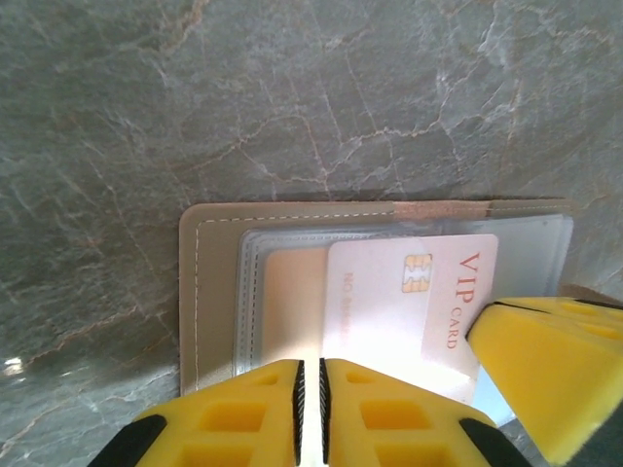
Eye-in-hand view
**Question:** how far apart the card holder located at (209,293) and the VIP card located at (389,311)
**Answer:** 0.055 m

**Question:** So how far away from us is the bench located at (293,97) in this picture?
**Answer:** 0.088 m

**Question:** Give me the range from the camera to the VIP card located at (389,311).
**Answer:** 0.117 m

